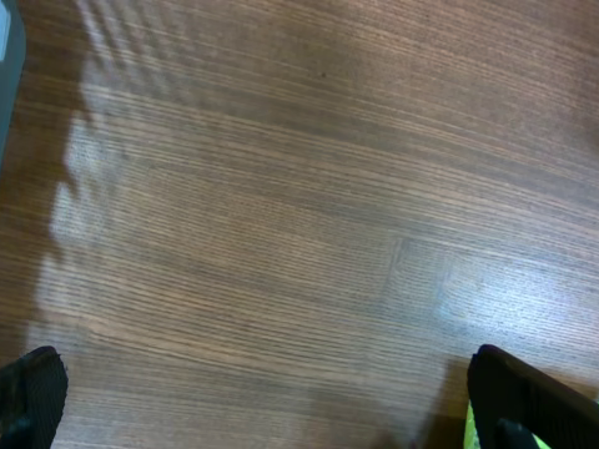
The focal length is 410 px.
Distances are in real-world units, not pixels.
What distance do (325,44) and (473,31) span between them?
9.3 centimetres

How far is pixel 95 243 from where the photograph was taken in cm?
20.8

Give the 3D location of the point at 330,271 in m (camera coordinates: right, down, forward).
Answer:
(0.017, 0.027, 0.239)

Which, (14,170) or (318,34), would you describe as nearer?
(14,170)

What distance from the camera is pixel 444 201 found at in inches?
9.96

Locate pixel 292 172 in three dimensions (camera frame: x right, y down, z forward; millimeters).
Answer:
(-4, -29, 230)

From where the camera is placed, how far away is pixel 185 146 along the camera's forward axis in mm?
215

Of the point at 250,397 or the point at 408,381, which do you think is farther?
the point at 408,381

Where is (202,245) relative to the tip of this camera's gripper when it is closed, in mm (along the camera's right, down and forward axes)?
(-46, -23, 126)

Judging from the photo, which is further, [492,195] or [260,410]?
[492,195]

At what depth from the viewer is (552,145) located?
0.876 feet

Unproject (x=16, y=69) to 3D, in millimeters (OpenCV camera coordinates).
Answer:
(-139, -77, 188)

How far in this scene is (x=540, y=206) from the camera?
0.881 feet

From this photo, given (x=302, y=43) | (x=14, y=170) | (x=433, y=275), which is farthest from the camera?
(x=433, y=275)

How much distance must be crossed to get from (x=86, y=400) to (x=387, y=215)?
0.200 meters

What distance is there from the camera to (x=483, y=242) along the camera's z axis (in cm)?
26.1

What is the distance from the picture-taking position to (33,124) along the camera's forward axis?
0.646ft

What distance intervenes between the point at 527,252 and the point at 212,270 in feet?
0.654

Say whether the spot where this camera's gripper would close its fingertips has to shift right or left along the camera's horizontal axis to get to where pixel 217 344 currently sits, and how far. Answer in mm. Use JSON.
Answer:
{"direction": "left", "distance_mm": 39}

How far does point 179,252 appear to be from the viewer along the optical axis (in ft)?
0.716

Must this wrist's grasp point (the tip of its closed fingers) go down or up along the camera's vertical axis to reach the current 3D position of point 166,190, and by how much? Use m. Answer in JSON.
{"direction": "up", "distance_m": 0.053}

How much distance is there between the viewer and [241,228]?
0.739 feet

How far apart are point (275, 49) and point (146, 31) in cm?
6.9

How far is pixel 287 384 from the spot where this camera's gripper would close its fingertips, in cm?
15.6

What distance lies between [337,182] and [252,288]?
0.078m

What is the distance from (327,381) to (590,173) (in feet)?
0.709

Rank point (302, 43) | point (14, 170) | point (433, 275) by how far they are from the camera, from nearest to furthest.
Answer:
point (14, 170) → point (302, 43) → point (433, 275)
